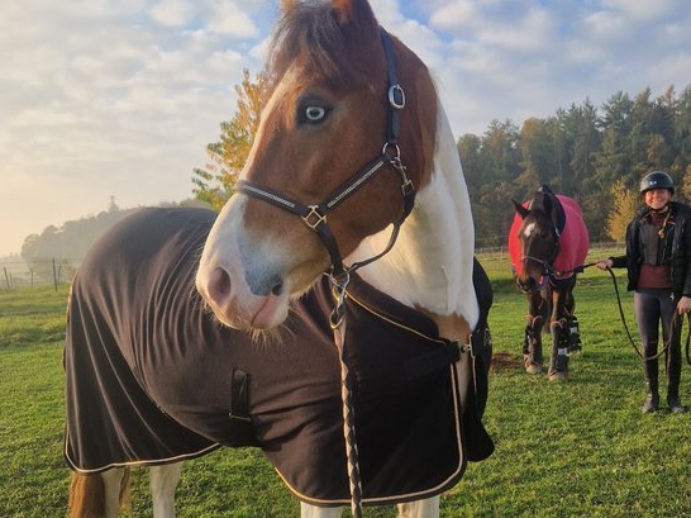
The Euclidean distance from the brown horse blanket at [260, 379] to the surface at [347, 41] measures 1.01 m.
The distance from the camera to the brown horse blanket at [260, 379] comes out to 2.32 m.
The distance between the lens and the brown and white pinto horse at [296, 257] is 1.79 m.
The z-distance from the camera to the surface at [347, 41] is 1.91 m.
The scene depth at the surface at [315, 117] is 1.86 m.
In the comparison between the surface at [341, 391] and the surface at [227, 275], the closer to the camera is the surface at [227, 275].
